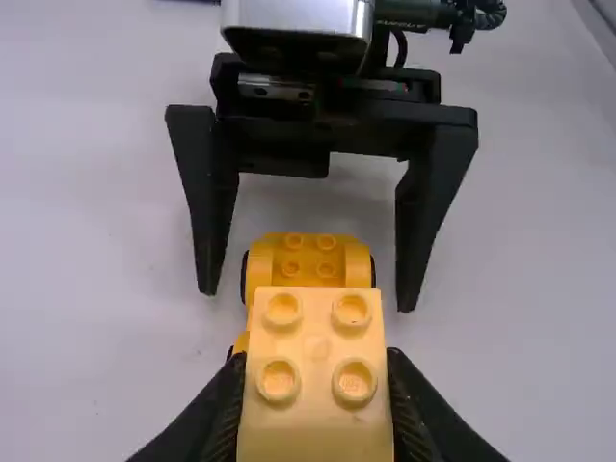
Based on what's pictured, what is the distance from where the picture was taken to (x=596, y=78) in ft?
1.110

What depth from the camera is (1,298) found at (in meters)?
0.188

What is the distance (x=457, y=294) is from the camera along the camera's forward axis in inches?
7.66

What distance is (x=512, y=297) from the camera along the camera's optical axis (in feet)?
0.638

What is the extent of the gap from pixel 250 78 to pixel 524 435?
0.615 feet

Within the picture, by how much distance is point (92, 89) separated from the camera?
0.304 m

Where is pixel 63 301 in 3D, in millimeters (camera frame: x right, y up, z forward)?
(-121, -35, 187)

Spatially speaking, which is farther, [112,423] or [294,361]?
[112,423]

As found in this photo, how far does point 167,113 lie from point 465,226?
173 millimetres

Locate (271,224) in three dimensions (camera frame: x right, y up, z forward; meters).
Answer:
(-0.021, 0.004, 0.221)

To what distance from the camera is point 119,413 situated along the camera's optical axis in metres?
0.156

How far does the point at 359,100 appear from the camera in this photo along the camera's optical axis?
0.508 feet

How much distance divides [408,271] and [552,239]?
121 millimetres

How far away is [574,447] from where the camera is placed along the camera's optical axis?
0.151 meters

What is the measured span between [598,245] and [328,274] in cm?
17.0

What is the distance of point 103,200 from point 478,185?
0.238 m

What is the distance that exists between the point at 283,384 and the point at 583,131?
0.321 m

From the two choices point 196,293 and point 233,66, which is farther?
point 196,293

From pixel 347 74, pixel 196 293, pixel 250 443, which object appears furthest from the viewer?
pixel 196 293

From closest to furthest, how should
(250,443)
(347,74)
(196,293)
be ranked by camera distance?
(250,443) → (347,74) → (196,293)

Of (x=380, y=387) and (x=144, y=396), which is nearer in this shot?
(x=380, y=387)

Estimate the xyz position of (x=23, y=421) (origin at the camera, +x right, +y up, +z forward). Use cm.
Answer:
(-11.5, -7.8, 15.4)

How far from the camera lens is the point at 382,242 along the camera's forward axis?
215 mm
